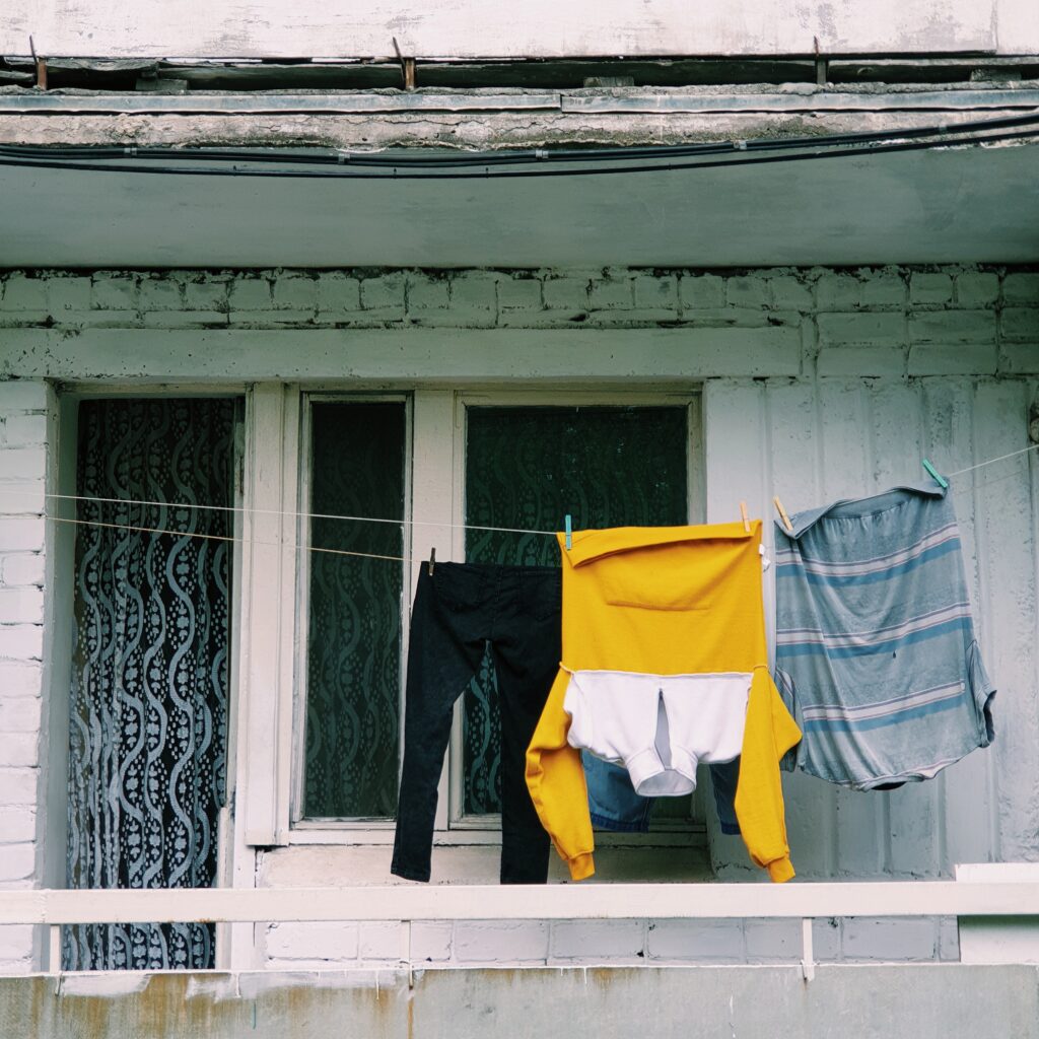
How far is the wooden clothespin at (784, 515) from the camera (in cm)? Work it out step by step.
Edges: (773, 497), (791, 534)
Physical size ≈ 12.9 cm
Apparent size = √((791 - 773)² + (534 - 497)²) = 41 px
Focal length ≈ 1330 px
Distance = focal length · physical size / apparent size = 1330 · 12.9 / 41 = 418.5 cm
